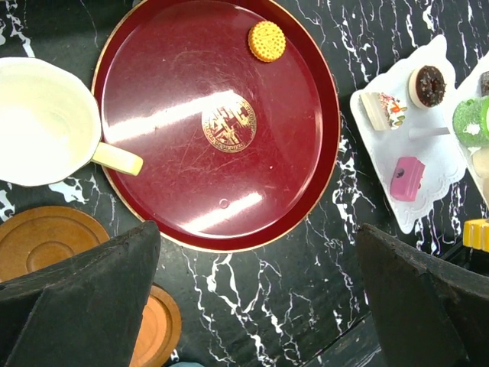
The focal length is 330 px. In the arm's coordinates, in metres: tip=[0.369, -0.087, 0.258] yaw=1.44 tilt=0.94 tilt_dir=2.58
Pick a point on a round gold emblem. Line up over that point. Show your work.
Round gold emblem: pixel (230, 118)
Where the gripper would land: (149, 192)
Gap right in the picture ≈ 0.094 m
Gap up in the picture ≈ 0.085 m
Picture right, in the arm's axes = (cos(yaw), sin(yaw)) = (cos(1.44), sin(1.44)) = (0.130, 0.991)
Picture up, in the arm's axes = (-sin(yaw), cos(yaw)) = (-0.991, 0.130)
Move = gap right · picture right + gap up · picture up = 0.094 · (0.130, 0.991) + 0.085 · (-0.991, 0.130) = (-0.072, 0.104) m
Target = tip + move = (0.369, -0.087) + (-0.072, 0.104) = (0.297, 0.017) m
Length of the move = √((-0.072)² + 0.104²) = 0.126 m
Already lined up (within 0.02 m)? 0.126 ≥ 0.02, so no
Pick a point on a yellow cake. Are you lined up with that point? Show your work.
Yellow cake: pixel (266, 38)
Where the gripper would land: (149, 192)
Gap right in the picture ≈ 0.136 m
Gap up in the picture ≈ 0.183 m
Picture right, in the arm's axes = (cos(yaw), sin(yaw)) = (cos(1.44), sin(1.44)) = (0.130, 0.991)
Picture up, in the arm's axes = (-sin(yaw), cos(yaw)) = (-0.991, 0.130)
Move = gap right · picture right + gap up · picture up = 0.136 · (0.130, 0.991) + 0.183 · (-0.991, 0.130) = (-0.164, 0.159) m
Target = tip + move = (0.369, -0.087) + (-0.164, 0.159) = (0.205, 0.072) m
Length of the move = √((-0.164)² + 0.159²) = 0.228 m
Lined up (within 0.02 m)? 0.228 ≥ 0.02, so no
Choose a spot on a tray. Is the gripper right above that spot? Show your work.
Tray: pixel (390, 145)
Where the gripper would land: (149, 192)
Gap right in the picture ≈ 0.369 m
Gap up in the picture ≈ 0.063 m
Picture right, in the arm's axes = (cos(yaw), sin(yaw)) = (cos(1.44), sin(1.44)) = (0.130, 0.991)
Picture up, in the arm's axes = (-sin(yaw), cos(yaw)) = (-0.991, 0.130)
Move = gap right · picture right + gap up · picture up = 0.369 · (0.130, 0.991) + 0.063 · (-0.991, 0.130) = (-0.014, 0.374) m
Target = tip + move = (0.369, -0.087) + (-0.014, 0.374) = (0.355, 0.287) m
Length of the move = √((-0.014)² + 0.374²) = 0.374 m
Lined up (within 0.02 m)? 0.374 ≥ 0.02, so no
